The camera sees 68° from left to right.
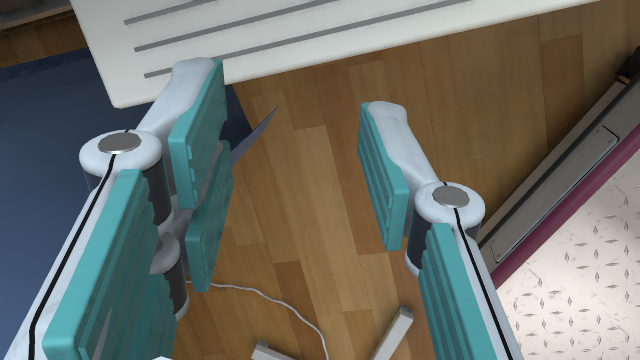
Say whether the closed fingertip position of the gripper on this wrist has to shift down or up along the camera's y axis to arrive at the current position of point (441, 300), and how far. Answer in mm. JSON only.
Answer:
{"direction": "down", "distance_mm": 28}

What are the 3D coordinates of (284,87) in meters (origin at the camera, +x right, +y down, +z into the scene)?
(-0.069, -0.179, 0.912)

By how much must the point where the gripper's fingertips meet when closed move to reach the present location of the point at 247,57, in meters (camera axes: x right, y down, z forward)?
(-0.024, -0.046, 0.068)

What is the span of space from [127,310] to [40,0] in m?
0.93

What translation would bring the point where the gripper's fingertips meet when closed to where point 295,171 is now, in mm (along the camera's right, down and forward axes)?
(-44, -11, 847)

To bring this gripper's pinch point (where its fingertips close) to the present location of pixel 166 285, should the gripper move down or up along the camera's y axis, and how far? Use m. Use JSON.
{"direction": "down", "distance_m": 0.028}

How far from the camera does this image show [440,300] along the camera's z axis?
87 mm

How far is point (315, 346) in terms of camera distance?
3.802 ft

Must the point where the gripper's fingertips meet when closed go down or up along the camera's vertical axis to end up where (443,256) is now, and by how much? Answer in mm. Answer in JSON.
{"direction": "down", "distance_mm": 20}

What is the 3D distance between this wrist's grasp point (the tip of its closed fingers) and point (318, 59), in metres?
0.08

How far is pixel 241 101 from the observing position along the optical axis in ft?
3.08

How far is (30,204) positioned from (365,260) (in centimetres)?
76.7

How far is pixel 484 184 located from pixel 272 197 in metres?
0.43

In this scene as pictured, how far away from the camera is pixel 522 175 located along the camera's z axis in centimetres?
90.7

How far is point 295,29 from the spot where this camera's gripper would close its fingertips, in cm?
8.2

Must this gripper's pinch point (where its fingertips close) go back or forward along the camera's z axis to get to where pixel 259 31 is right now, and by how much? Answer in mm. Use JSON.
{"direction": "forward", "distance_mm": 63}

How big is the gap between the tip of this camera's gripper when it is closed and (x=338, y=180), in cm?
84.1

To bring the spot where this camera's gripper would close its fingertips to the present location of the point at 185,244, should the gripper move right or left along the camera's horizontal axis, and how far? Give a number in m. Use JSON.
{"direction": "left", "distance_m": 0.024}

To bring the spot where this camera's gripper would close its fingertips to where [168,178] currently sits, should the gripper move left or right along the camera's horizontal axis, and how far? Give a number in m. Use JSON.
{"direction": "left", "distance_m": 0.027}

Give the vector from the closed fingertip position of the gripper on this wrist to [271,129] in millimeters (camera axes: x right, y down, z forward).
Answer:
(-90, -95, 819)
